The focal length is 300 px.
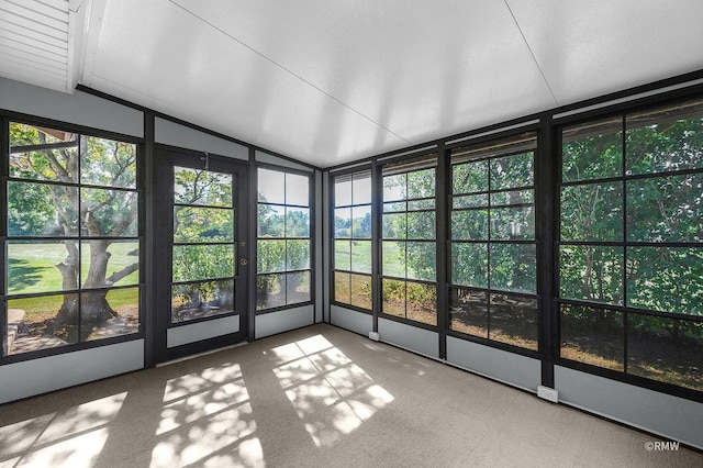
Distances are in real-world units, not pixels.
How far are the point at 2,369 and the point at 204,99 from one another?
2.83 metres

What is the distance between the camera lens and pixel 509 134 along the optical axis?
9.32 ft

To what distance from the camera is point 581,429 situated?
2168 mm

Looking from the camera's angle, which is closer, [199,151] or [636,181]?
[636,181]

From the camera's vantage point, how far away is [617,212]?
231cm

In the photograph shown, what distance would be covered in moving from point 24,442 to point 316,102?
3.30m

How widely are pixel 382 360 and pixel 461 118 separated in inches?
104

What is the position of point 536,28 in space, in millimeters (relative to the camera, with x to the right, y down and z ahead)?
(1018, -1132, 1653)

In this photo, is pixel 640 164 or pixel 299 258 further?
pixel 299 258

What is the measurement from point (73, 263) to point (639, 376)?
15.8 feet

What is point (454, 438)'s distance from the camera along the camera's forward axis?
2.07 m

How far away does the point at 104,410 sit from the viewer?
240 centimetres

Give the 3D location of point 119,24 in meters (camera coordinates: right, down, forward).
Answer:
(-1.53, -1.38, 1.98)

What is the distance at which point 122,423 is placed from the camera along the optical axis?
223cm

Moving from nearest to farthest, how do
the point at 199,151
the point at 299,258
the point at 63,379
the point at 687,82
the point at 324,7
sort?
the point at 324,7, the point at 687,82, the point at 63,379, the point at 199,151, the point at 299,258

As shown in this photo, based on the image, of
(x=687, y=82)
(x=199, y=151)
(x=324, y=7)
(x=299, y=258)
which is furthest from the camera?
(x=299, y=258)

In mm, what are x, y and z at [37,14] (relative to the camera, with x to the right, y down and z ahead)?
(-1892, -1322, 1814)

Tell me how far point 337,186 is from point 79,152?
2.99 metres

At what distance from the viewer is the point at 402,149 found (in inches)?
148

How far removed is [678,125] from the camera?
209cm

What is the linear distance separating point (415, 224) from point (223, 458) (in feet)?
9.25

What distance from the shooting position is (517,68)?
6.66 feet

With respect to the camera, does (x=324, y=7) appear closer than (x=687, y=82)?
Yes
